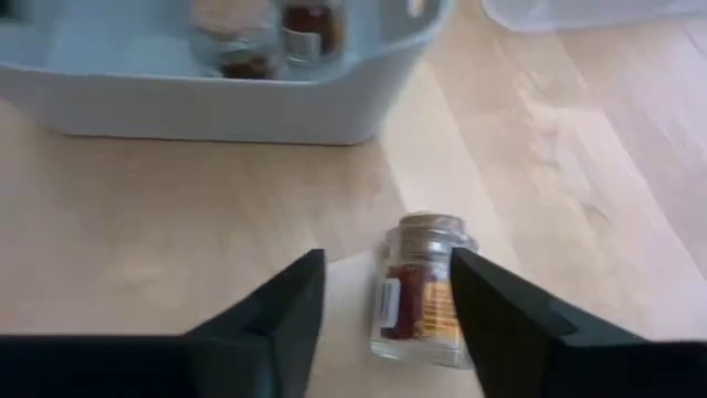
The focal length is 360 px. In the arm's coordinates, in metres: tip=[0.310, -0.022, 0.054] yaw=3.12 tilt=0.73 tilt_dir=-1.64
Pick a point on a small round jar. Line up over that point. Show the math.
Small round jar: at (423, 290)
Where the gripper would land: (372, 288)
Error right in the picture ≈ 0.016 m
Error up in the picture ≈ -0.006 m
Picture right, in the arm's axes = (cos(yaw), sin(yaw)) = (cos(3.12), sin(3.12)) = (-1.000, 0.022)
Picture up, in the arm's axes = (-sin(yaw), cos(yaw)) = (-0.022, -1.000)
Move = error right × picture right + error up × picture up = 0.016 × (-1.000, 0.022) + (-0.006) × (-0.022, -1.000) = (-0.016, 0.006) m
Target = tip + move = (0.310, -0.022) + (-0.016, 0.006) = (0.294, -0.016) m
Length of the move = √((-0.016)² + 0.006²) = 0.017 m
Lined up before the move (within 0.02 m)? 0.017 < 0.02, so yes
